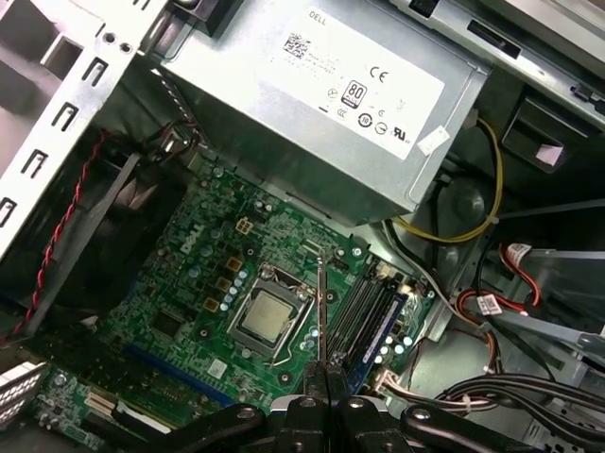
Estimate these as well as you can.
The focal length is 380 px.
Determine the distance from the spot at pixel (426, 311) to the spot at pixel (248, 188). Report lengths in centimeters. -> approx. 18.2 centimeters
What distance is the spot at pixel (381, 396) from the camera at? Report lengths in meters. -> approx. 0.307 meters
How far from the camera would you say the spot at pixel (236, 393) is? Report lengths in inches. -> approx. 11.8 inches
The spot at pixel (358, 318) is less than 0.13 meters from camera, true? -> nope
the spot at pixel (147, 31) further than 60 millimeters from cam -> yep
